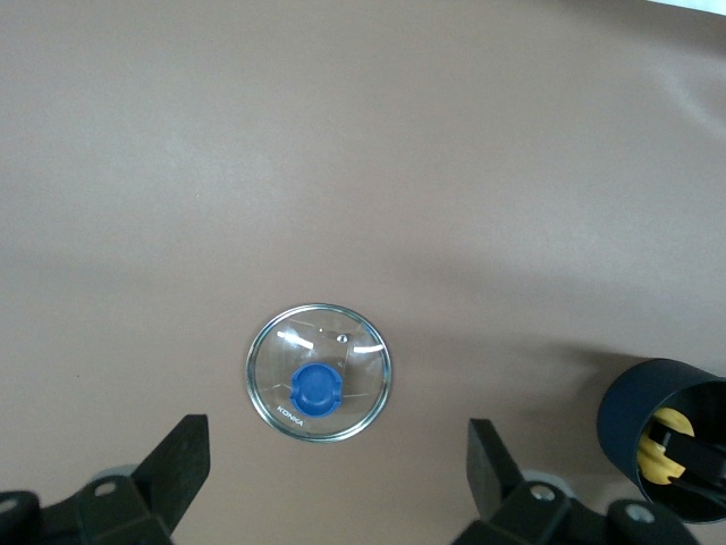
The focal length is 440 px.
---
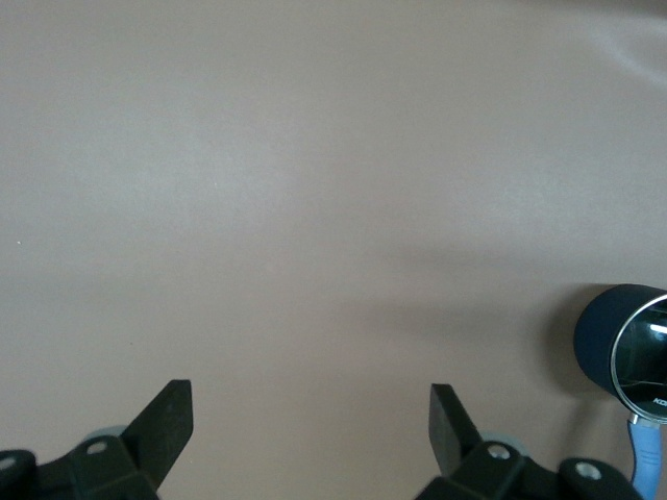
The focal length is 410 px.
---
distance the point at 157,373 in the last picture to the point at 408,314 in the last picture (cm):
36.8
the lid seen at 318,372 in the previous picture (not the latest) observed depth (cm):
47.9
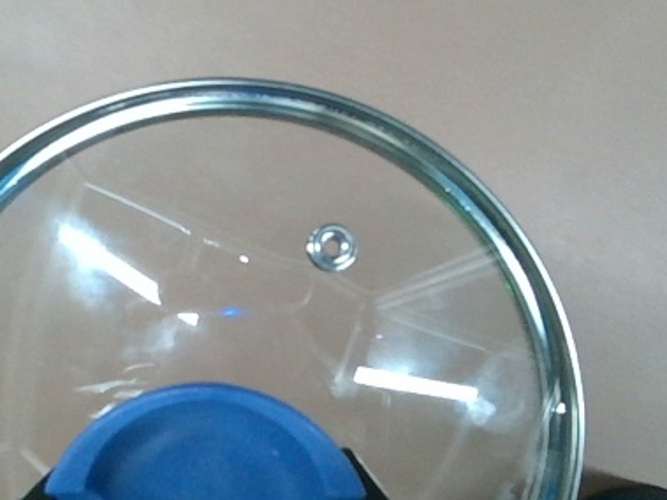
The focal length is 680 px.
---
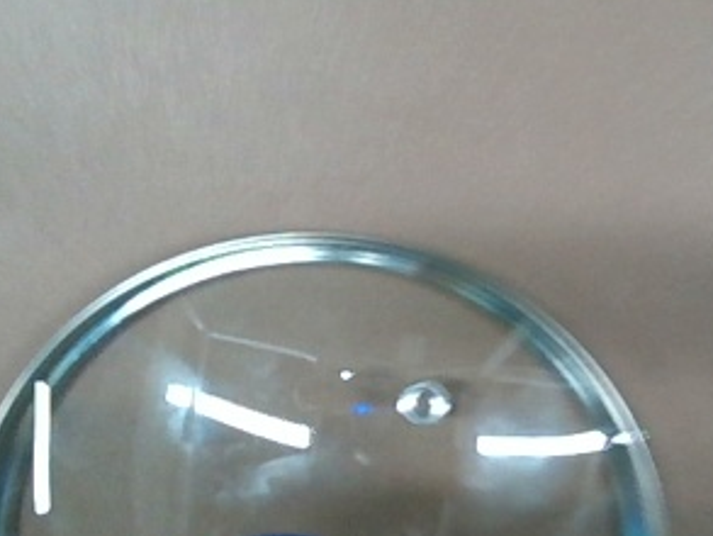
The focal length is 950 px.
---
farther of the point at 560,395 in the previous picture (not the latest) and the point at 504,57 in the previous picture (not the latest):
point at 504,57 in the previous picture (not the latest)
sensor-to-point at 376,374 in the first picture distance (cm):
53.2
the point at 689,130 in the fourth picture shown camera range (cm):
22.4
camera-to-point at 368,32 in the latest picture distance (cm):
22.8
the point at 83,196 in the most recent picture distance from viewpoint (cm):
23.9
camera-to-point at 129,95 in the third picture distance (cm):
15.3
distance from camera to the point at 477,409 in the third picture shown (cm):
41.3
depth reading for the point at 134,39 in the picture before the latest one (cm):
44.7
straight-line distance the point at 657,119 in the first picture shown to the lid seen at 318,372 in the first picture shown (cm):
49.1
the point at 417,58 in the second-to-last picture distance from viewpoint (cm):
46.8
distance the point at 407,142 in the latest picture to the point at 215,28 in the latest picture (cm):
5.3
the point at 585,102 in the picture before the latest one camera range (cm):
48.4
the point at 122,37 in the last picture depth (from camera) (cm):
23.4
